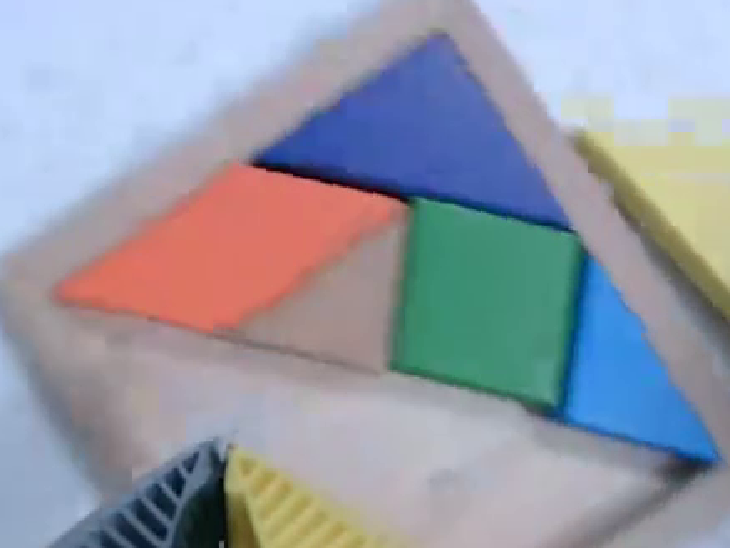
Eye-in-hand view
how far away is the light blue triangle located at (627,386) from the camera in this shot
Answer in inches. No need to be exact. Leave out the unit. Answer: 6
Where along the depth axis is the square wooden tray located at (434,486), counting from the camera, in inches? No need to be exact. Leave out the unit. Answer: 6
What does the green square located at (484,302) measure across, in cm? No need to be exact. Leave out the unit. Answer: 4
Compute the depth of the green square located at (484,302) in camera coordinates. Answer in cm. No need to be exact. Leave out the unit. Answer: 15
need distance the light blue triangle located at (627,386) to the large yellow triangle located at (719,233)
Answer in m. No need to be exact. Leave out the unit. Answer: 0.04
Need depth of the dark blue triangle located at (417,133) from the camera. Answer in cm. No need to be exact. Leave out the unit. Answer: 15
